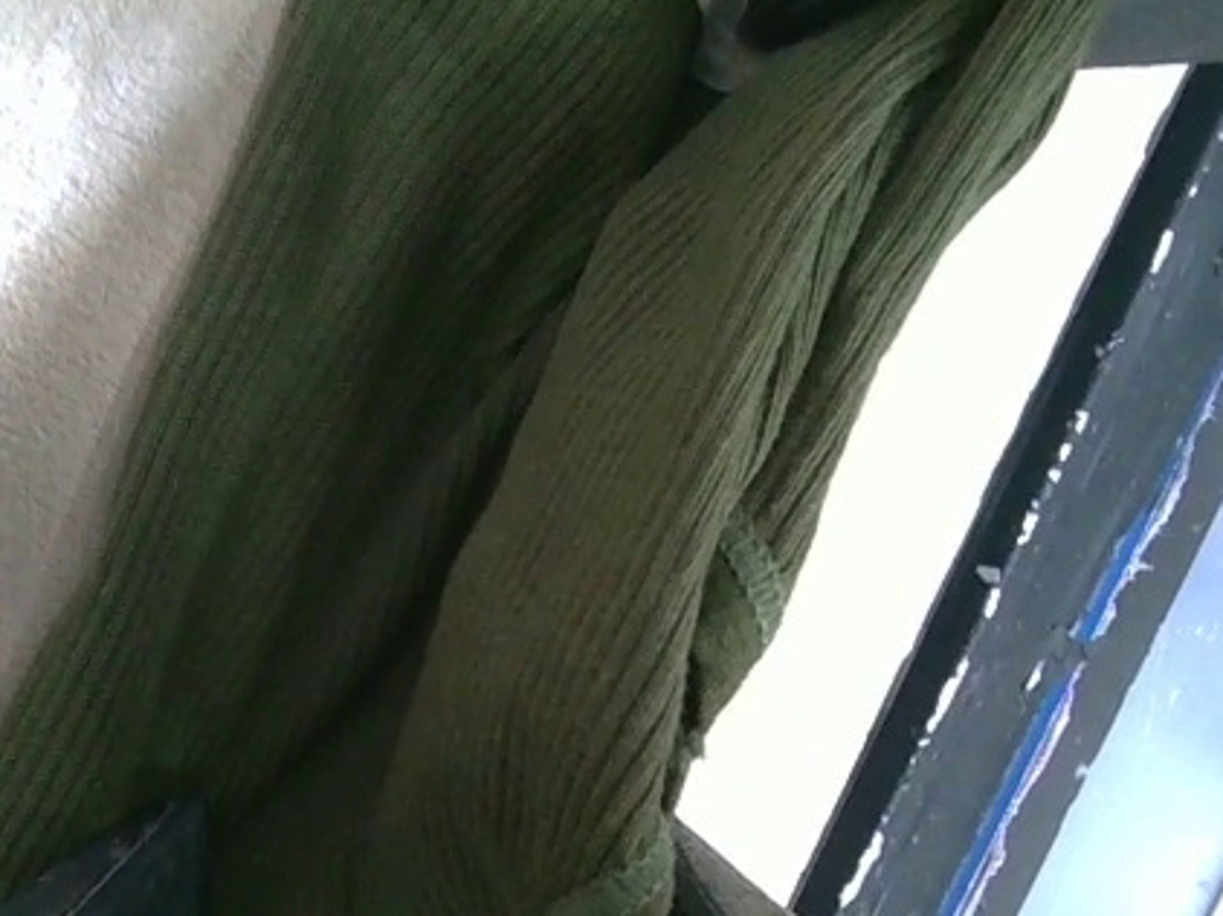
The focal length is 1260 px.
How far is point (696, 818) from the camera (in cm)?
23.9
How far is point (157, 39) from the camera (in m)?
0.12
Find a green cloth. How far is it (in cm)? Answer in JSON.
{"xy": [331, 546], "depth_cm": 14.5}
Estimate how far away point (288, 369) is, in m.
0.14
